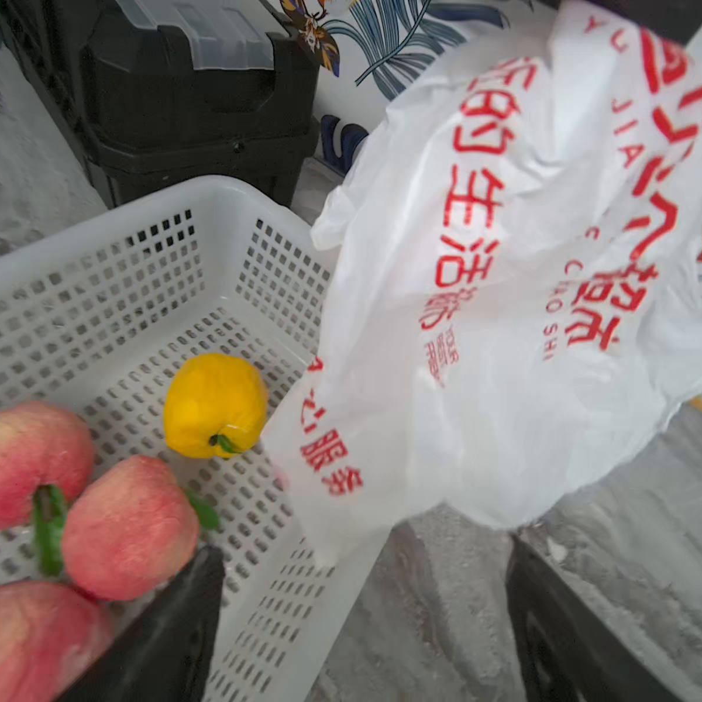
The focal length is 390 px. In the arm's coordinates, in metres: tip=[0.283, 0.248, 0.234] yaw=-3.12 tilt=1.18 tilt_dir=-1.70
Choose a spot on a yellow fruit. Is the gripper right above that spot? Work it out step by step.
Yellow fruit: at (214, 405)
Where the gripper would land: (269, 634)
Offset right in the picture ≈ -0.058 m
Offset up in the picture ≈ 0.119 m
Picture right, in the arm's axes = (cos(yaw), sin(yaw)) = (cos(-3.12), sin(-3.12)) = (-1.000, -0.022)
Picture up, in the arm's axes = (-sin(yaw), cos(yaw)) = (0.022, -1.000)
Move = offset right * picture right + offset up * picture up = -0.058 * (-1.000, -0.022) + 0.119 * (0.022, -1.000) = (0.061, -0.118) m
New position = tip + move = (0.283, 0.248) + (0.061, -0.118) = (0.344, 0.130) m
Length of the move = sqrt(0.061^2 + (-0.118)^2) = 0.133 m
Lined up (within 0.02 m)? 0.133 >= 0.02, so no
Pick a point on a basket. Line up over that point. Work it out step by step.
Basket: at (7, 292)
Where the gripper would land: (269, 634)
Offset right in the picture ≈ -0.182 m
Offset up in the picture ≈ 0.143 m
Picture right, in the arm's axes = (cos(yaw), sin(yaw)) = (cos(-3.12), sin(-3.12)) = (-1.000, -0.022)
Picture up, in the arm's axes = (-sin(yaw), cos(yaw)) = (0.022, -1.000)
Move = offset right * picture right + offset up * picture up = -0.182 * (-1.000, -0.022) + 0.143 * (0.022, -1.000) = (0.185, -0.139) m
New position = tip + move = (0.283, 0.248) + (0.185, -0.139) = (0.468, 0.109) m
Length of the move = sqrt(0.185^2 + (-0.139)^2) = 0.231 m
Lined up before the move (within 0.02 m)? 0.231 >= 0.02, so no
